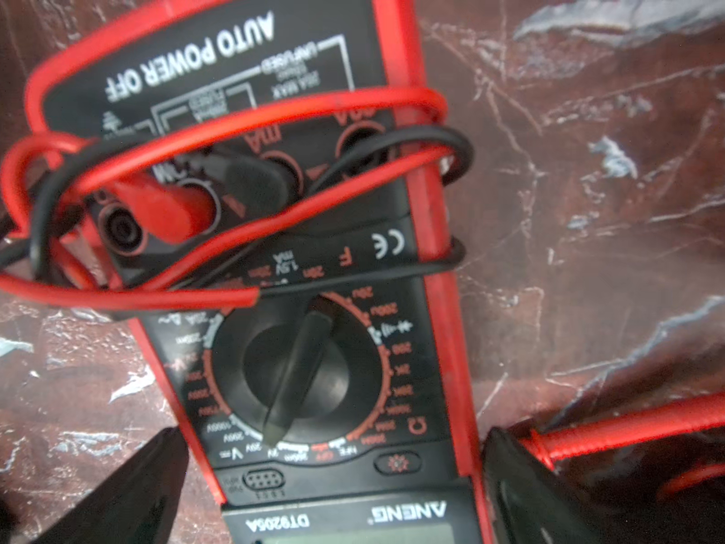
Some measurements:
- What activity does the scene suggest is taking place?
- A gripper appears to be positioned over an object on the surface below, possibly in order to grasp or manipulate it.
- Could you check which is nearer to the camera, the red ANENG multimeter seen at [302, 367] or the marble table seen at [608, 211]?
- The red ANENG multimeter.
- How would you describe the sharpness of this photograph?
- The image is somewhat soft and slightly blurred, although the larger lettering remains legible.
- Which of the surface at [298, 288] and the surface at [614, 143] is at the front, depth-wise?
- The surface at [298, 288].
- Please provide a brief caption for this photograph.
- Upside-down multimeter with tangled red and black leads
- Give me the depth of the surface at [617, 180].
- About 0.10 meters.
- Measure how far the marble table seen at [608, 211] and the red ANENG multimeter seen at [302, 367] are from each other.
- About 0.10 meters.
